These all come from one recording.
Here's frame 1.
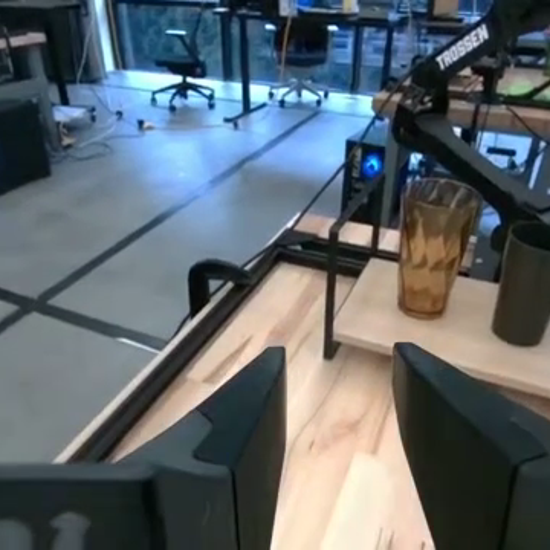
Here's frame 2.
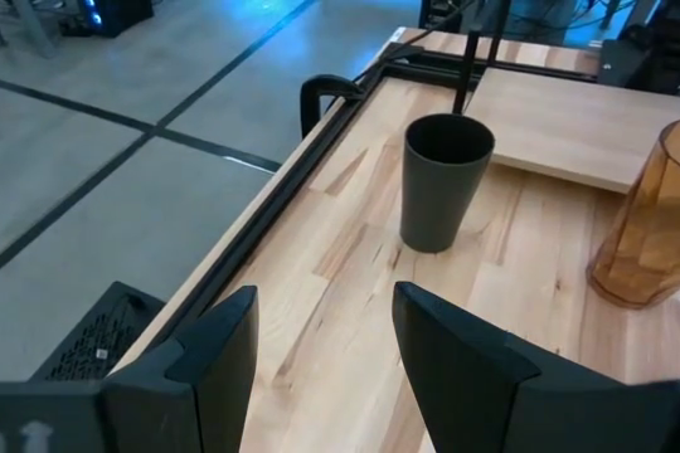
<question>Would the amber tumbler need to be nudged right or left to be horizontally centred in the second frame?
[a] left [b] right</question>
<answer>[a] left</answer>
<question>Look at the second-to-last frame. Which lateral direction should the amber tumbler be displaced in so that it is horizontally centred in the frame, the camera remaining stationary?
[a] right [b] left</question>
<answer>[b] left</answer>
